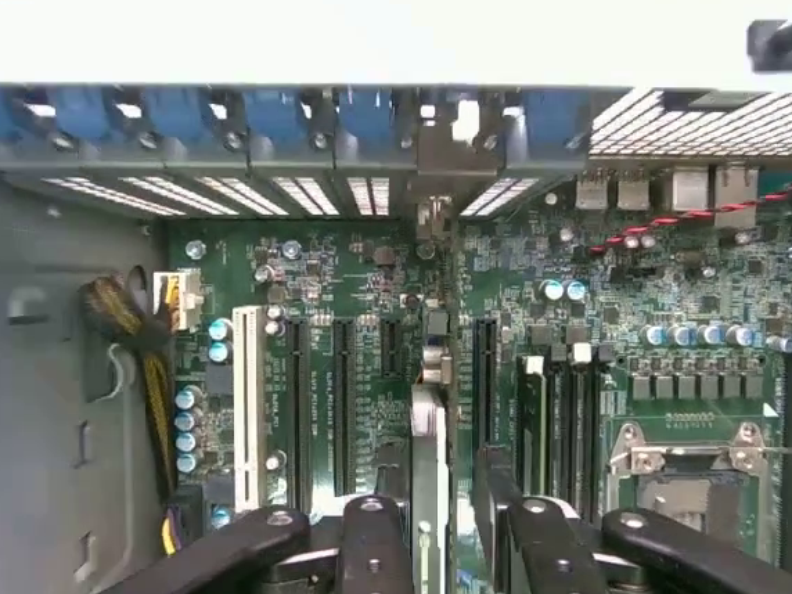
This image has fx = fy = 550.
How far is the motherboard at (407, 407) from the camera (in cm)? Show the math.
Real size: about 27.3 cm
Endpoints: (179, 429), (784, 371)
Apparent size = sqrt((784 - 179)^2 + (429 - 371)^2) = 608 px
Depth = focal length * real size / apparent size = 550 * 27.3 / 608 = 24.7 cm
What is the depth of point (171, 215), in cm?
22.0
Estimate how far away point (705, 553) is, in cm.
8.8
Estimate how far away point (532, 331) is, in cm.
23.9
